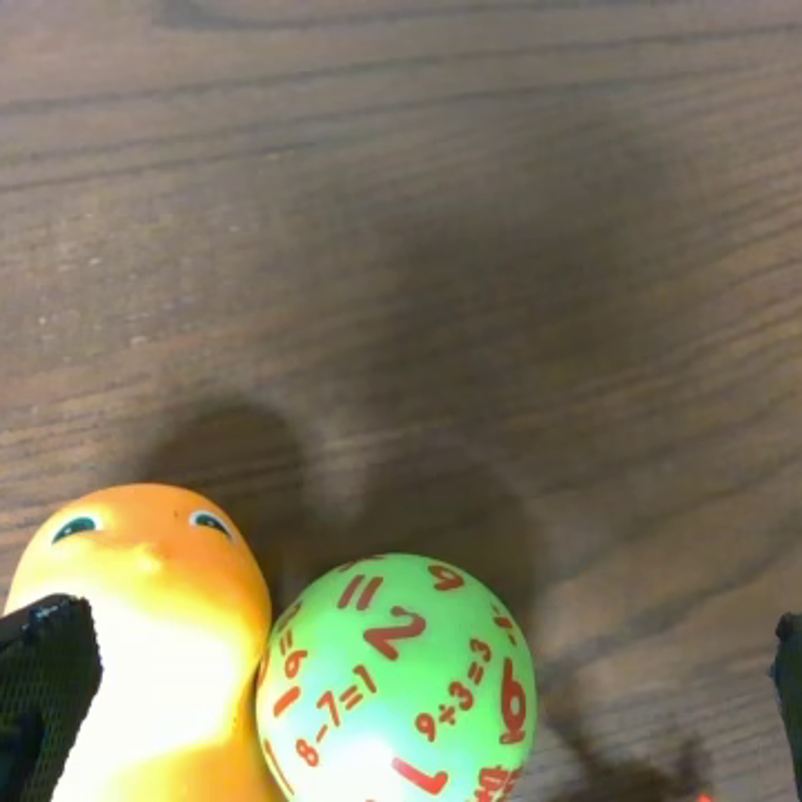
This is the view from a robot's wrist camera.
TCP to the yellow duck at (x=141, y=549) along tool axis: 2 inches
depth of the green numbered ball at (x=395, y=669): 6 inches
the yellow duck at (x=141, y=549) horizontal side vs hand: Left
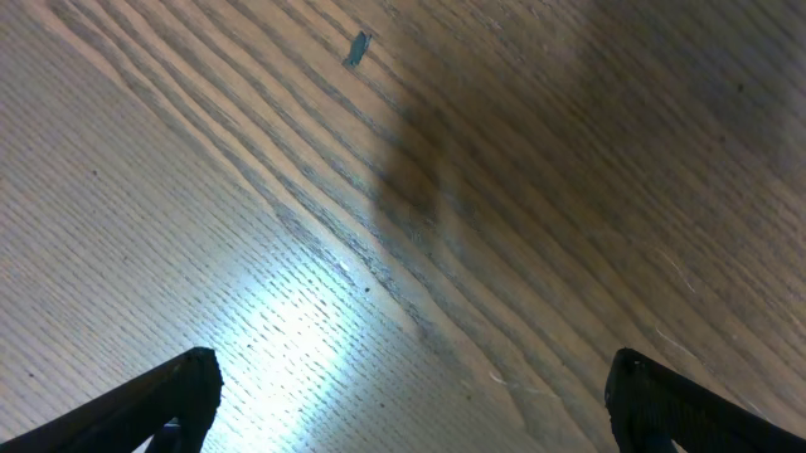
TCP to the small dark fleck at (x=362, y=39) along tool axis: 4 inches
the small dark fleck at (x=362, y=39) horizontal side vs hand: Left
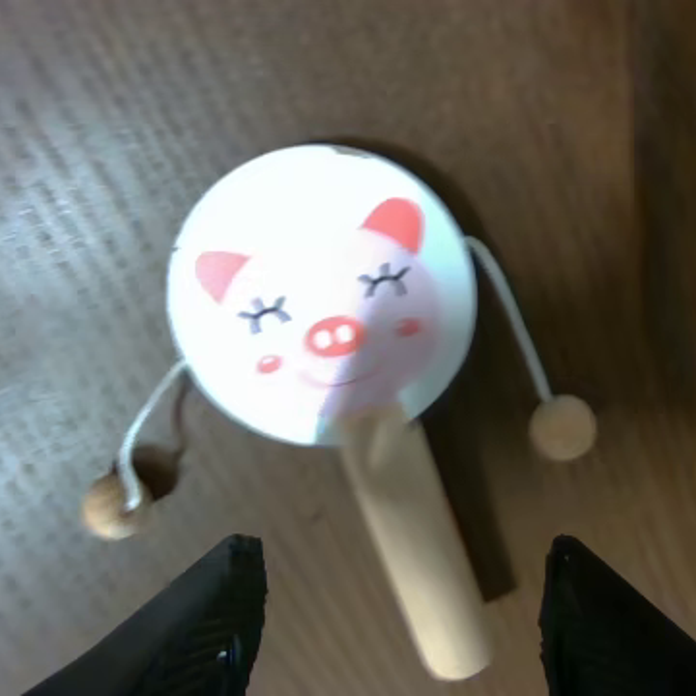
TCP to the wooden handle at (x=389, y=461) along tool axis: 1 inch
the little rattle drum at (x=323, y=283) horizontal side vs hand: Left
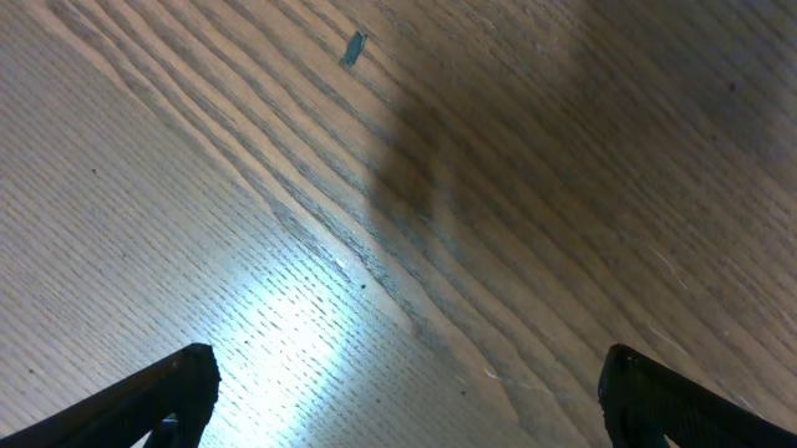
TCP to the small dark fleck at (x=358, y=39) along tool axis: 4 inches
the small dark fleck at (x=358, y=39) horizontal side vs hand: Left
